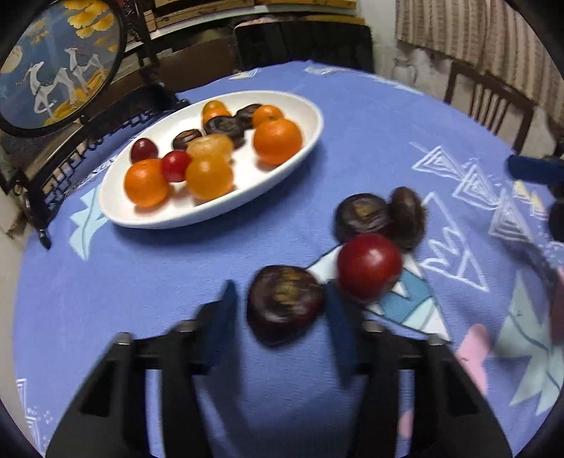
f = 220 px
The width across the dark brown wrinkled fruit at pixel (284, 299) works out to 4 cm.
